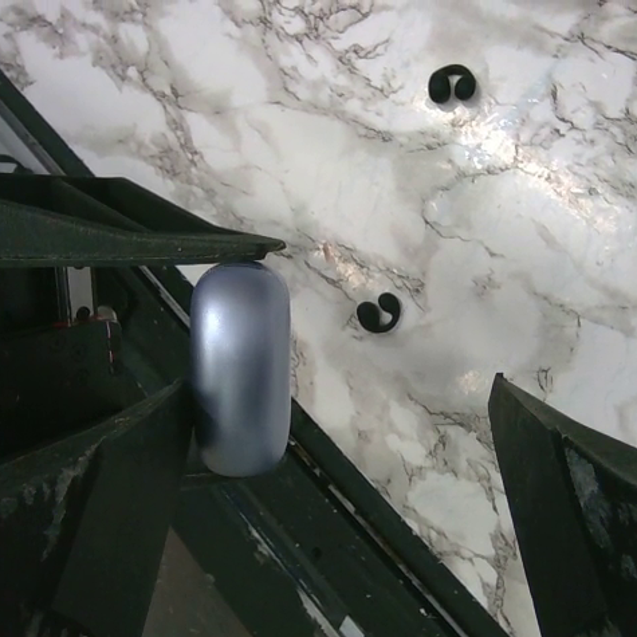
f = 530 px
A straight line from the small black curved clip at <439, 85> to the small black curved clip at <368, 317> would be 140 mm long.
